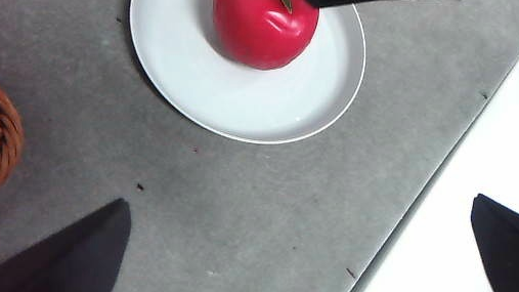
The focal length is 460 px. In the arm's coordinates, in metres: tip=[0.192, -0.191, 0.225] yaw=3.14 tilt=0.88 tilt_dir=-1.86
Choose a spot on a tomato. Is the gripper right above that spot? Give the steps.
Tomato: pixel (259, 19)
Going straight down, the gripper lands at: (202, 283)
Error right in the image ≈ 0.015 m
Error up in the image ≈ 0.158 m
Image right, in the arm's axes = (cos(yaw), sin(yaw)) = (cos(3.14), sin(3.14)) = (-1.000, 0.002)
Image up, in the arm's axes = (-sin(yaw), cos(yaw)) = (-0.002, -1.000)
Move = error right × image right + error up × image up = 0.015 × (-1.000, 0.002) + 0.158 × (-0.002, -1.000) = (-0.015, -0.158) m
New position = tip + move = (0.192, -0.191) + (-0.015, -0.158) = (0.177, -0.349) m
Distance to move = √((-0.015)² + (-0.158)²) = 0.159 m
Lined up (within 0.02 m)? 0.159 ≥ 0.02, so no
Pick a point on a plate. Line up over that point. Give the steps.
Plate: pixel (204, 86)
Going straight down, the gripper lands at: (202, 283)
Error right in the image ≈ -0.012 m
Error up in the image ≈ 0.134 m
Image right, in the arm's axes = (cos(yaw), sin(yaw)) = (cos(3.14), sin(3.14)) = (-1.000, 0.002)
Image up, in the arm's axes = (-sin(yaw), cos(yaw)) = (-0.002, -1.000)
Move = error right × image right + error up × image up = -0.012 × (-1.000, 0.002) + 0.134 × (-0.002, -1.000) = (0.012, -0.134) m
New position = tip + move = (0.192, -0.191) + (0.012, -0.134) = (0.204, -0.325) m
Distance to move = √(0.012² + (-0.134)²) = 0.135 m
Lined up to begin with (within 0.02 m)? 0.135 ≥ 0.02, so no
